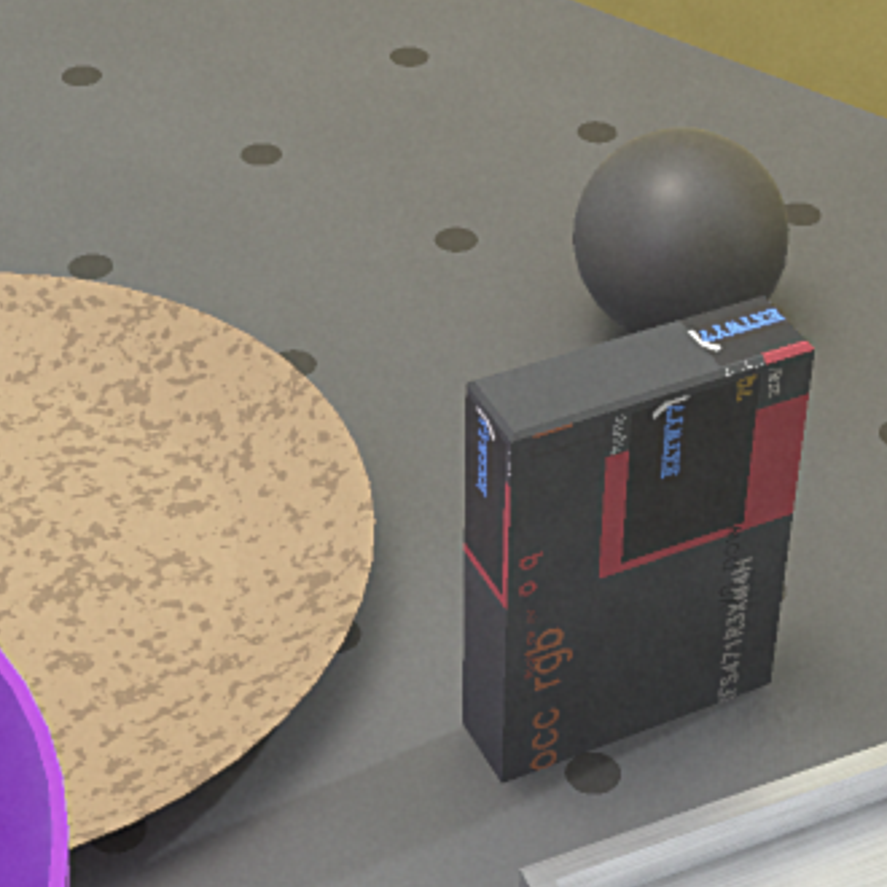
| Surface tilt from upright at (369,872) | 90 deg |
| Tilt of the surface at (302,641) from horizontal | 23 deg |
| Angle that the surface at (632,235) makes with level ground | 61 deg |
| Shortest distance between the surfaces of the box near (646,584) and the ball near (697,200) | 63 mm |
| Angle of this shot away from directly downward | 50 deg |
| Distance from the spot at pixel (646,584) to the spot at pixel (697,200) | 95 mm |
